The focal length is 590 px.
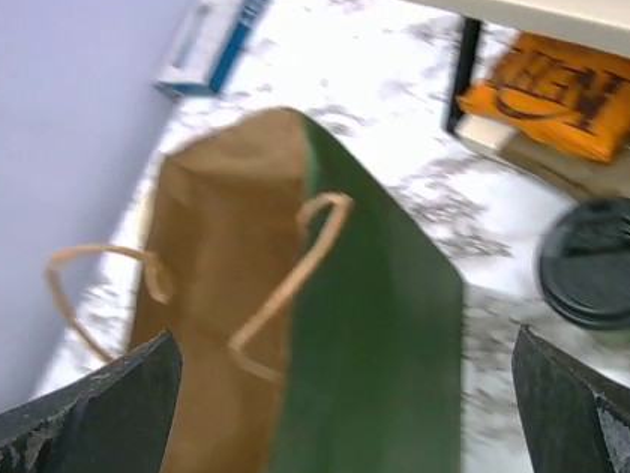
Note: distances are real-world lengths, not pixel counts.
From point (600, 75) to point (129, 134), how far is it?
0.65 metres

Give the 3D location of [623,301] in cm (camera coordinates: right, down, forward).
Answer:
(18.5, 3.8, 33.6)

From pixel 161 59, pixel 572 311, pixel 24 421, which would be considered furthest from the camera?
pixel 161 59

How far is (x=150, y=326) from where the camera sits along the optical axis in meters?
0.35

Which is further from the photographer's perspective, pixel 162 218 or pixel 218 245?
pixel 218 245

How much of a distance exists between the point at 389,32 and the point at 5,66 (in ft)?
1.51

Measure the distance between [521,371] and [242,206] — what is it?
0.932 feet

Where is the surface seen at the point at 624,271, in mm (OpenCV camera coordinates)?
(189, 21, 343)

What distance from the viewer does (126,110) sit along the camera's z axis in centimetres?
86.9

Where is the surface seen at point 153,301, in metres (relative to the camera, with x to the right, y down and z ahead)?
(-0.095, 0.039, 0.359)

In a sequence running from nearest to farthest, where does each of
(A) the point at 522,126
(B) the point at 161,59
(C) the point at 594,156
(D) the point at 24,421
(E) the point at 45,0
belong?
1. (D) the point at 24,421
2. (C) the point at 594,156
3. (A) the point at 522,126
4. (E) the point at 45,0
5. (B) the point at 161,59

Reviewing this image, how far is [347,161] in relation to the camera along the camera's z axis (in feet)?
1.11

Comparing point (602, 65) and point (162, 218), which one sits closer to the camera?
point (162, 218)

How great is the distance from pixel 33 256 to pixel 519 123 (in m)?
0.63

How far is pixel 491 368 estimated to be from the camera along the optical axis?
1.573 feet

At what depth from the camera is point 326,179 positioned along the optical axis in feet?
1.02

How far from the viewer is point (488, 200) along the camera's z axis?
0.55 metres

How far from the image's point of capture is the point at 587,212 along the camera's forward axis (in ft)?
1.20

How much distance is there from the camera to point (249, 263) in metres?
0.41

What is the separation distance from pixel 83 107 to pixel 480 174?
1.789 feet

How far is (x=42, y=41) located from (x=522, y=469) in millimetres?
732

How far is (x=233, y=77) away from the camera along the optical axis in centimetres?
84.7

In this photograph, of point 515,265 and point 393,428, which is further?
point 515,265
